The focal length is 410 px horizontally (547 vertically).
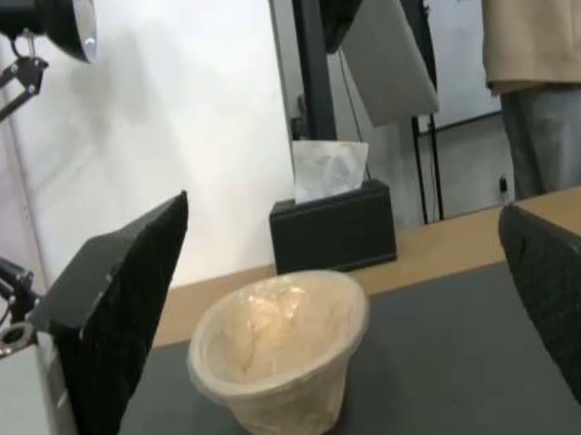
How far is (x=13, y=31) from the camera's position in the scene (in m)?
0.630

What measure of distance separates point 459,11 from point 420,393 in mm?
2757

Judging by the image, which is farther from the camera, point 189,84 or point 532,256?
point 189,84

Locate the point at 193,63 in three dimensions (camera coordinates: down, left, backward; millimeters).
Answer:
(-226, 187, -797)

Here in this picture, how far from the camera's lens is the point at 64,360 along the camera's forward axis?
7.8 cm

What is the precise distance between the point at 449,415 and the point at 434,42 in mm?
2715

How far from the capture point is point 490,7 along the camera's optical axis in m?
1.171

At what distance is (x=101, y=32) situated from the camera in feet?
2.623

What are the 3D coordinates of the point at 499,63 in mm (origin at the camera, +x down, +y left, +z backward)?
(-340, -616, -1153)

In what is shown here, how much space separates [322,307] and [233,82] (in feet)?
1.639

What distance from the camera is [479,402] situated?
1.015ft

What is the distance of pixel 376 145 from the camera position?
2.988 metres

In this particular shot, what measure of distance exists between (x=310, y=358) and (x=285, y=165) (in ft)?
1.533

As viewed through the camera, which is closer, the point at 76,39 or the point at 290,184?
the point at 76,39

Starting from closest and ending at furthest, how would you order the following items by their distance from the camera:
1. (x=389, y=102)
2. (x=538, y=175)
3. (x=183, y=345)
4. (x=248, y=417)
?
(x=248, y=417), (x=183, y=345), (x=538, y=175), (x=389, y=102)

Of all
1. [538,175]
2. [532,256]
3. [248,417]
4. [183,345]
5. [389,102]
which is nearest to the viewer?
[532,256]

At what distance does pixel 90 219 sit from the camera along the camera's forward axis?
33.01 inches

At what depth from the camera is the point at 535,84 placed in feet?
3.641

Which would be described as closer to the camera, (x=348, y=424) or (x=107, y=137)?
(x=348, y=424)

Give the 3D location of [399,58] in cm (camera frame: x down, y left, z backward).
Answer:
(-53.1, -48.8, -177.1)

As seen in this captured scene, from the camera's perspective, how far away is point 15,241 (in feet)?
2.655

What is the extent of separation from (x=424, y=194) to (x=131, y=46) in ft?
7.639

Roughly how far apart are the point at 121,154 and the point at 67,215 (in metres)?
0.149
